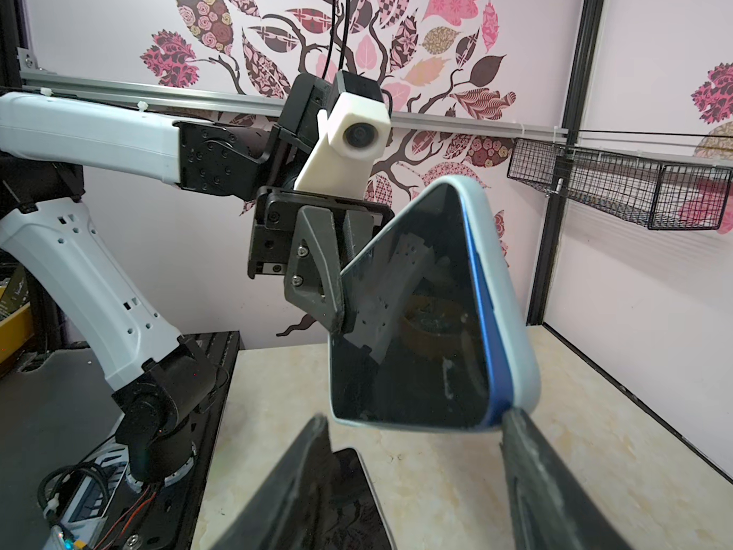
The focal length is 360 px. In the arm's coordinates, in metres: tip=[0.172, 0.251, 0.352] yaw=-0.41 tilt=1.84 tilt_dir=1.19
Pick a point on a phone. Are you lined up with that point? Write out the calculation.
Phone: at (431, 350)
Where the gripper would land if it went straight down: below the picture
Gap right in the picture: about 0.003 m
Gap up in the picture: about 0.022 m
Picture right, in the arm's axes = (cos(yaw), sin(yaw)) = (cos(-0.41), sin(-0.41)) = (0.917, -0.399)
Picture up, in the arm's axes = (-sin(yaw), cos(yaw)) = (0.399, 0.917)
Move = gap right * picture right + gap up * picture up = 0.003 * (0.917, -0.399) + 0.022 * (0.399, 0.917) = (0.012, 0.019) m
New position = tip + move = (0.172, 0.251) + (0.012, 0.019) = (0.184, 0.270) m
Distance to move = sqrt(0.012^2 + 0.019^2) = 0.022 m
Lined up (within 0.02 m)? 0.022 >= 0.02, so no
